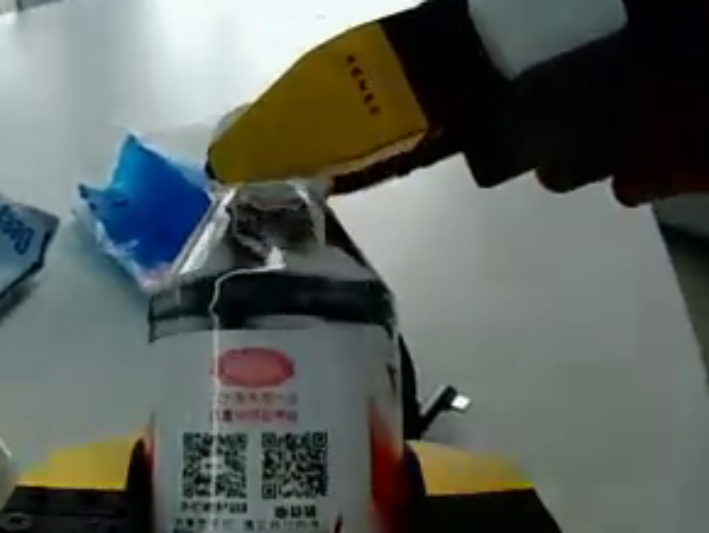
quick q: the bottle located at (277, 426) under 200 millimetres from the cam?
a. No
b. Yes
b
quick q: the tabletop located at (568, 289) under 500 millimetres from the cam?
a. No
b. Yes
b
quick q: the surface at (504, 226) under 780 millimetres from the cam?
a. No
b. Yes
b
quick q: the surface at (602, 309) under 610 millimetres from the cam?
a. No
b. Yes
b
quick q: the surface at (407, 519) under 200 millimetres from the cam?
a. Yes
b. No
a
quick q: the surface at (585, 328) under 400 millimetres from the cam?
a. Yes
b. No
a
